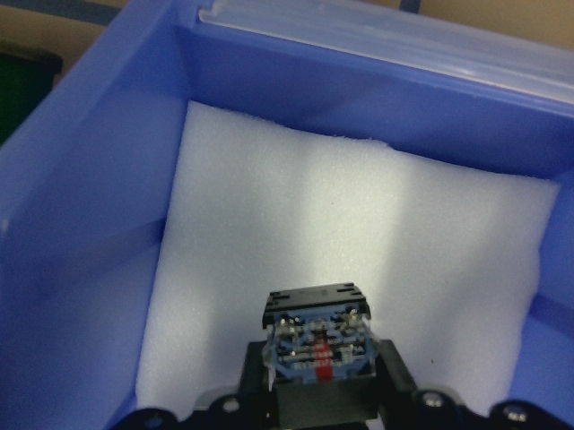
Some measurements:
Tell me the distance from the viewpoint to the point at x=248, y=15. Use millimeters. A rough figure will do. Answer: 145 millimetres.
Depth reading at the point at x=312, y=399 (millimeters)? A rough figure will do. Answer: 126 millimetres.
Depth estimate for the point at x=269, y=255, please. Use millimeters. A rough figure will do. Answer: 188 millimetres.
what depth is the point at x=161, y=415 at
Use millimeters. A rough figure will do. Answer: 109 millimetres.
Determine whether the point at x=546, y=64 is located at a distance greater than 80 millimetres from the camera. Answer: Yes.
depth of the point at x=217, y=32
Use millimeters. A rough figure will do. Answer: 143 millimetres.
